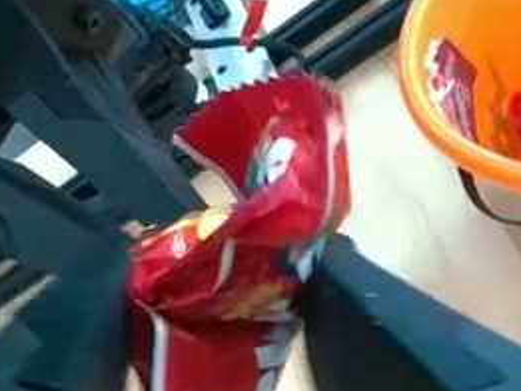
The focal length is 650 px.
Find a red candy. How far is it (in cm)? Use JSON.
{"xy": [220, 272], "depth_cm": 9.0}
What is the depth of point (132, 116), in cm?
13.7
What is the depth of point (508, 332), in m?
0.34
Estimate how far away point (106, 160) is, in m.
0.12
